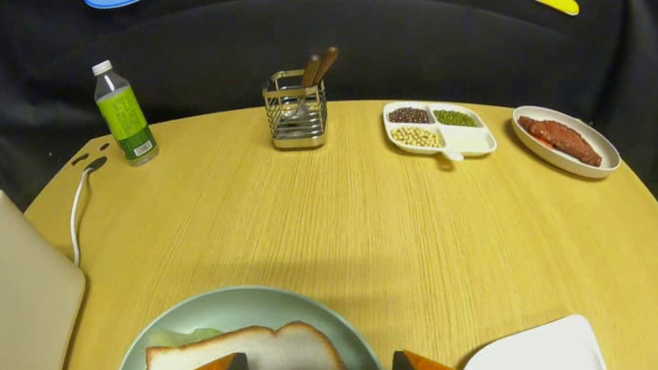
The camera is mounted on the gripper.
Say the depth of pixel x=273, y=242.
30.3 centimeters

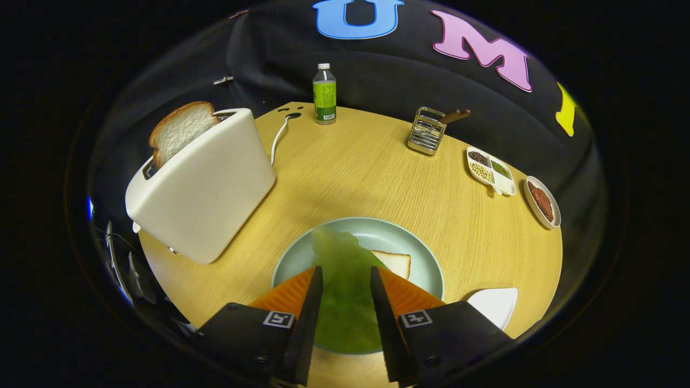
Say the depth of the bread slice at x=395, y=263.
19.2 centimeters

